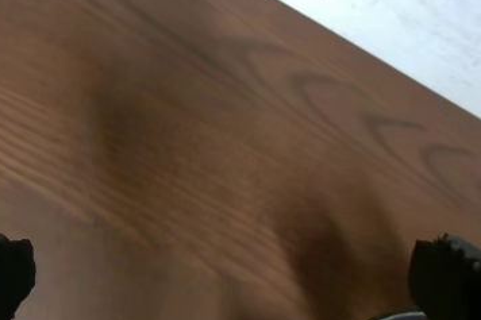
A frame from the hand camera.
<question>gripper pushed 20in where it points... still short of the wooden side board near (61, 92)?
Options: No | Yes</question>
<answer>No</answer>
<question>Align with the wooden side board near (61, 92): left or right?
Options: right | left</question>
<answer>left</answer>
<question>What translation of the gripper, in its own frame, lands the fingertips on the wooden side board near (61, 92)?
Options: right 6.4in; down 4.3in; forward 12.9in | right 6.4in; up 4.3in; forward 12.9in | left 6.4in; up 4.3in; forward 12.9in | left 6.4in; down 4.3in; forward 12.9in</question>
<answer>left 6.4in; down 4.3in; forward 12.9in</answer>
